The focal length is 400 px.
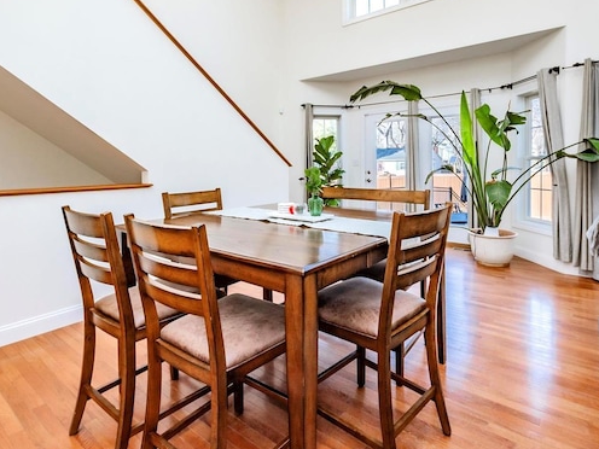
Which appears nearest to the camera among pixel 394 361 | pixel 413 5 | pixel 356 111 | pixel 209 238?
pixel 209 238

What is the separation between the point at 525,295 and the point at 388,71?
3551 mm

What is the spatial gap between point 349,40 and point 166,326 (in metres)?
4.90

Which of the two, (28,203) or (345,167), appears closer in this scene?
(28,203)

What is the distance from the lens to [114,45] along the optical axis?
307cm

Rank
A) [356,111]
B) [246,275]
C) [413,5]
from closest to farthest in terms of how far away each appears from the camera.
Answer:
1. [246,275]
2. [413,5]
3. [356,111]

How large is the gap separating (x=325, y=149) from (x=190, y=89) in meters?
2.60

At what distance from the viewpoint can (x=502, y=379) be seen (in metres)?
1.98

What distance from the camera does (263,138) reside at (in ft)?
13.9

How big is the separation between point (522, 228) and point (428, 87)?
2.23 m

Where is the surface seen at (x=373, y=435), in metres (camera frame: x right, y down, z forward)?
(0.32, 0.88, 1.65)

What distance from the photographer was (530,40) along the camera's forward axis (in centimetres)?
405

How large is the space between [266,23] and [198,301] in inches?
222

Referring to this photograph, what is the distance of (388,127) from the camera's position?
5.79m

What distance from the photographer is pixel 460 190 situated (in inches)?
214

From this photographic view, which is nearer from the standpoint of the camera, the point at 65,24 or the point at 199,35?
the point at 65,24

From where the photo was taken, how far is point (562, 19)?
3.59 meters

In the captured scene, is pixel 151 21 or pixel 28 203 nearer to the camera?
pixel 28 203

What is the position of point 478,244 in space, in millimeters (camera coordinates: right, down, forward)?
(1911, 211, 4081)

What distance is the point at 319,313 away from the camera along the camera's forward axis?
62.6 inches

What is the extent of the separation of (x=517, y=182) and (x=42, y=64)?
4641 millimetres

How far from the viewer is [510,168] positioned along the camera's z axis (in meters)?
4.26

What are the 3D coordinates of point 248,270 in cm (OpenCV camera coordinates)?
(-18, 16, 140)
